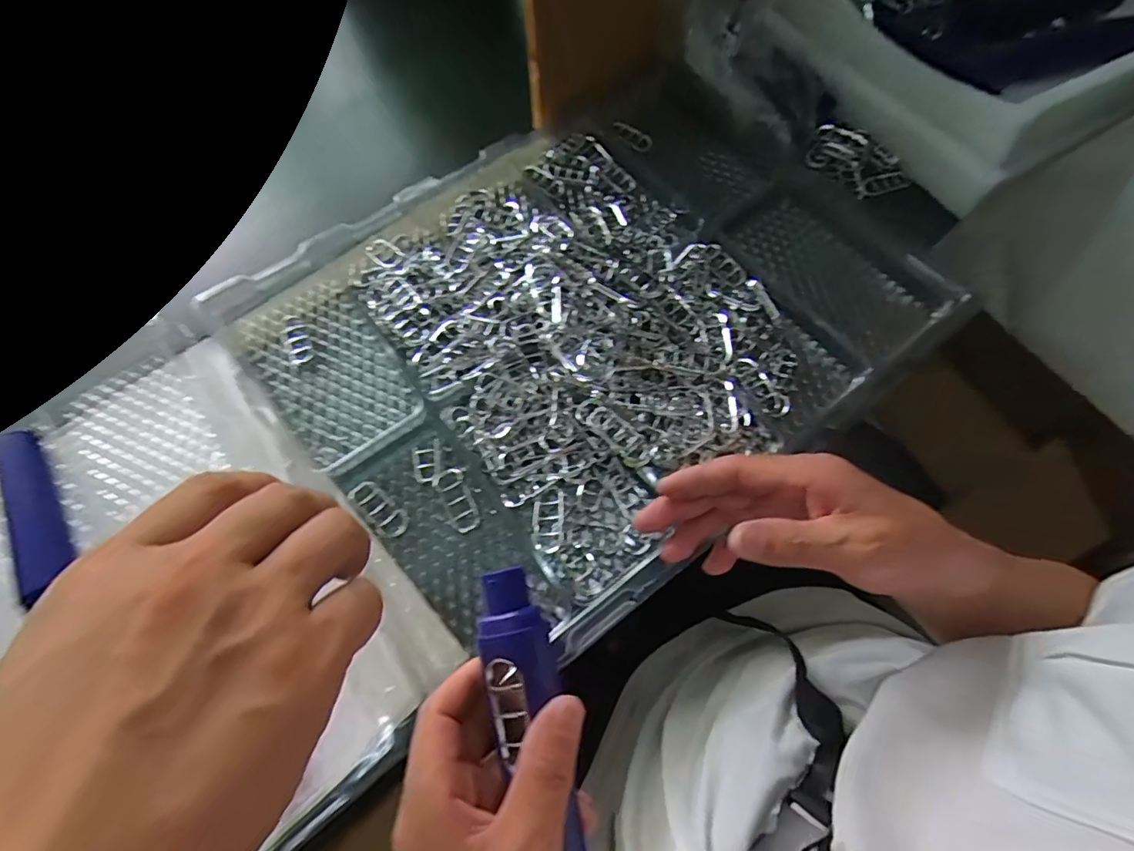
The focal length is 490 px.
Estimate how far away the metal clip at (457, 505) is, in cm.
38.9
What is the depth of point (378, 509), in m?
0.382
